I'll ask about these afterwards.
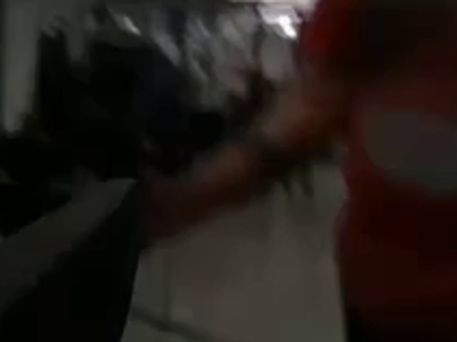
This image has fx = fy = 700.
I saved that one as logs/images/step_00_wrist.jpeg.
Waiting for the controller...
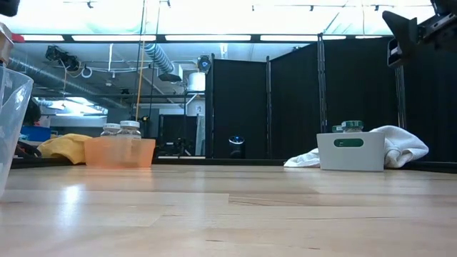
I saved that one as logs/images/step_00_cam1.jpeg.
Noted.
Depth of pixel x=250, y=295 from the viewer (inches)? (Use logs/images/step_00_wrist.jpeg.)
approx. 133.8 in
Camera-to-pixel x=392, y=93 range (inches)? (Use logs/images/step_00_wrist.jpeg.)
approx. 27.5 in
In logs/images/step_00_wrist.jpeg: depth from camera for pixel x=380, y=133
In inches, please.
approx. 27.7 in
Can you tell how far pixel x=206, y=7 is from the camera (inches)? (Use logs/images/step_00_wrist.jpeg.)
approx. 195.9 in
